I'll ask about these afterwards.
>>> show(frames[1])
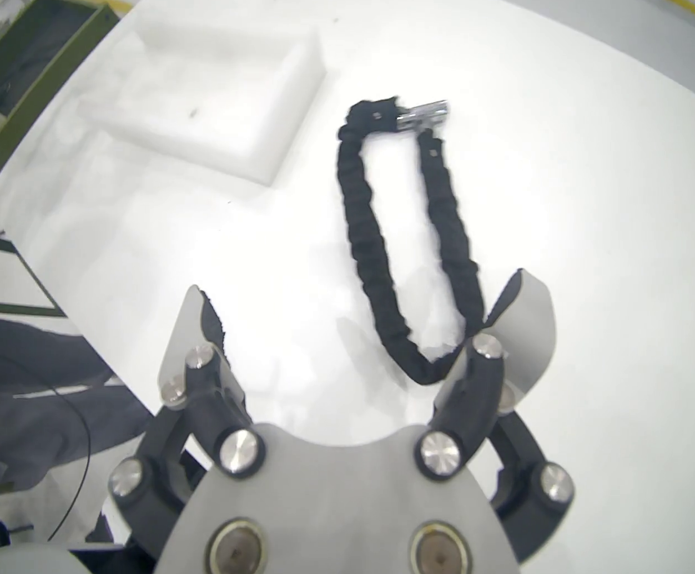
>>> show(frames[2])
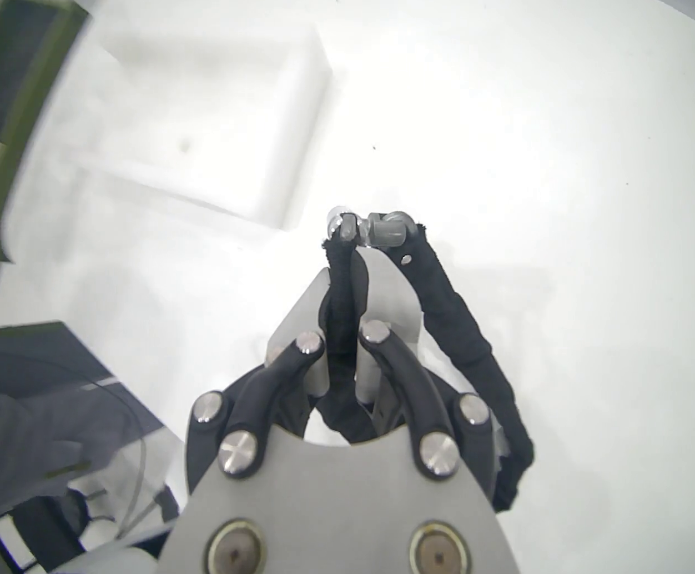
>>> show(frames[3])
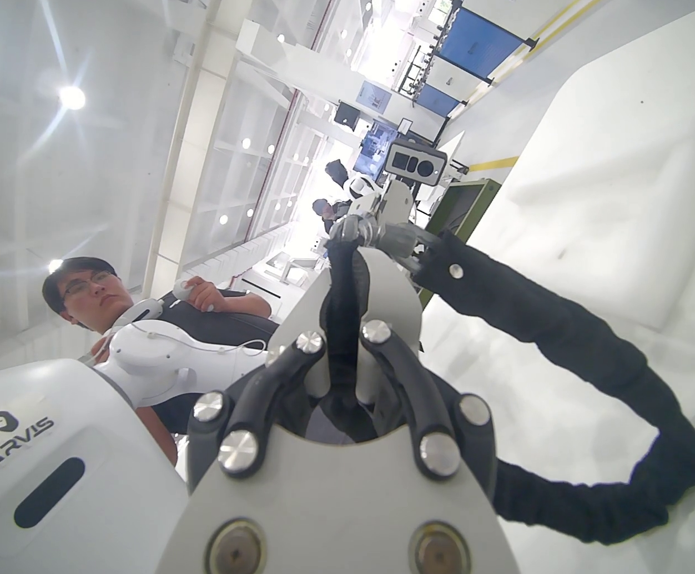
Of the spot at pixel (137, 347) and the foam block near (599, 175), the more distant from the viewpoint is the spot at pixel (137, 347).
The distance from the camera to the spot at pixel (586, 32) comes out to 1.90 m.
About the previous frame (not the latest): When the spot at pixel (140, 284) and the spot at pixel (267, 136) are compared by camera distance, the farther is the spot at pixel (140, 284).
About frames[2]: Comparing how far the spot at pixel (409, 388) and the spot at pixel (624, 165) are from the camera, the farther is the spot at pixel (624, 165).
